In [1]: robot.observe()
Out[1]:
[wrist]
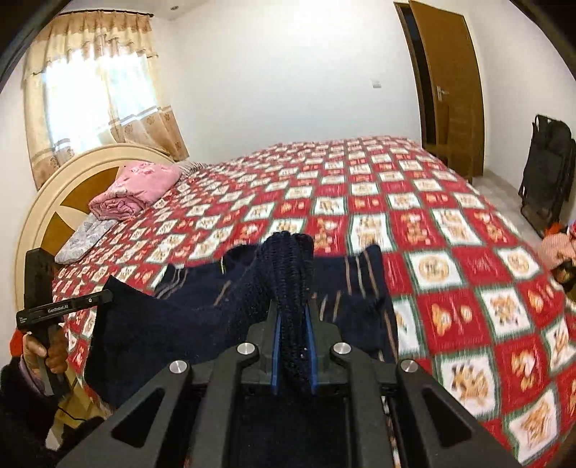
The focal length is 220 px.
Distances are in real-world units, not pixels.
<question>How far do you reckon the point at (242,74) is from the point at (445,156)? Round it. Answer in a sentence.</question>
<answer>The point at (242,74) and the point at (445,156) are 215 cm apart.</answer>
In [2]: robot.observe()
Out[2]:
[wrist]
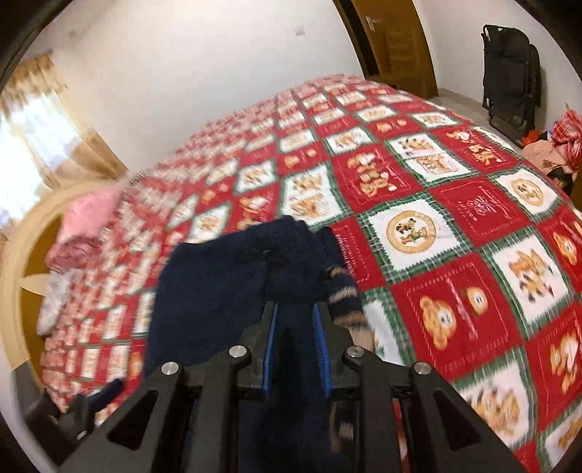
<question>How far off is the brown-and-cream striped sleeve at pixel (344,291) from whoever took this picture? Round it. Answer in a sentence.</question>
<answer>From the look of it, the brown-and-cream striped sleeve at pixel (344,291) is 14 cm from the camera.</answer>
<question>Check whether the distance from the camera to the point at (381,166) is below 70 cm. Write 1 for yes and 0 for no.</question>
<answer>1</answer>
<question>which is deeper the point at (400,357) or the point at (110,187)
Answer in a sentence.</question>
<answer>In terms of distance to the camera, between the point at (400,357) and the point at (110,187) the larger belongs to the point at (110,187).</answer>
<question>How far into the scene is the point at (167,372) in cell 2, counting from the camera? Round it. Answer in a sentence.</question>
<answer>Measured from the camera, the point at (167,372) in cell 2 is 6 cm away.</answer>
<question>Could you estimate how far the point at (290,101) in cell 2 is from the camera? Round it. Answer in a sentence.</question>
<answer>The range from the camera to the point at (290,101) in cell 2 is 73 cm.</answer>
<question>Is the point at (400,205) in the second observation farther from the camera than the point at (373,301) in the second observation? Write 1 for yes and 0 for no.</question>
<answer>1</answer>
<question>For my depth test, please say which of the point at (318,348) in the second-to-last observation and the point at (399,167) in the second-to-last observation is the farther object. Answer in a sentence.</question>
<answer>For the point at (318,348) in the second-to-last observation versus the point at (399,167) in the second-to-last observation, the deeper object is the point at (399,167) in the second-to-last observation.</answer>
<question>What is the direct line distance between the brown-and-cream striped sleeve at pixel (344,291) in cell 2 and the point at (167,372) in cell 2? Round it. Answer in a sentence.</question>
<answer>The segment joining the brown-and-cream striped sleeve at pixel (344,291) in cell 2 and the point at (167,372) in cell 2 has a length of 11 cm.</answer>
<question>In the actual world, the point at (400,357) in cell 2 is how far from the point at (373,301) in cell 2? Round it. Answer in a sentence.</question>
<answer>As the crow flies, the point at (400,357) in cell 2 to the point at (373,301) in cell 2 is 6 cm.</answer>
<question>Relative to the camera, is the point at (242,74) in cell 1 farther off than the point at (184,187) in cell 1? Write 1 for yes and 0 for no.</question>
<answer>1</answer>
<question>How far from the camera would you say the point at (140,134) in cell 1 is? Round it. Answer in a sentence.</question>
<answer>Measured from the camera, the point at (140,134) in cell 1 is 141 cm away.</answer>
